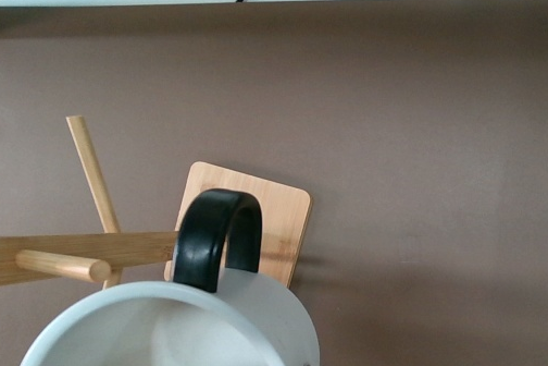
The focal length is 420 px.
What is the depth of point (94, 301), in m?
0.126
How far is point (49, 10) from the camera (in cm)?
57.8
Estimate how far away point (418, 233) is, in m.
0.478
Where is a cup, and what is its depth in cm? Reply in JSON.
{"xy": [145, 357], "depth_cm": 17.5}
